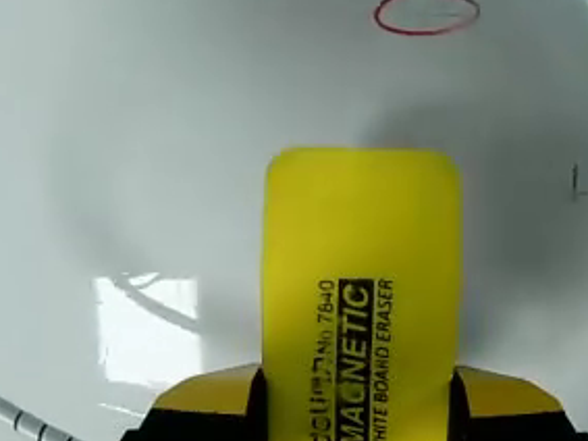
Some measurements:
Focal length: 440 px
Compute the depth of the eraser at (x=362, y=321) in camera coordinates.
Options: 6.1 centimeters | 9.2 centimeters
9.2 centimeters
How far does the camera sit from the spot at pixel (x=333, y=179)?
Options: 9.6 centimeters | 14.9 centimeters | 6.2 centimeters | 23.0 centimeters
9.6 centimeters
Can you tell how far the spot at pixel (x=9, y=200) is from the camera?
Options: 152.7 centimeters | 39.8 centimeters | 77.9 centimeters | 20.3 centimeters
20.3 centimeters
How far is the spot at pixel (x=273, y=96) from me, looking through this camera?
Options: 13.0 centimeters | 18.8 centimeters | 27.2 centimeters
18.8 centimeters
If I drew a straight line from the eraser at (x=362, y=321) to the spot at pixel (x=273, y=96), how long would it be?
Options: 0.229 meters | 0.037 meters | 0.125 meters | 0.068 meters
0.125 meters
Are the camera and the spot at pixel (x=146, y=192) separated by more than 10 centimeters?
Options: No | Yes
Yes
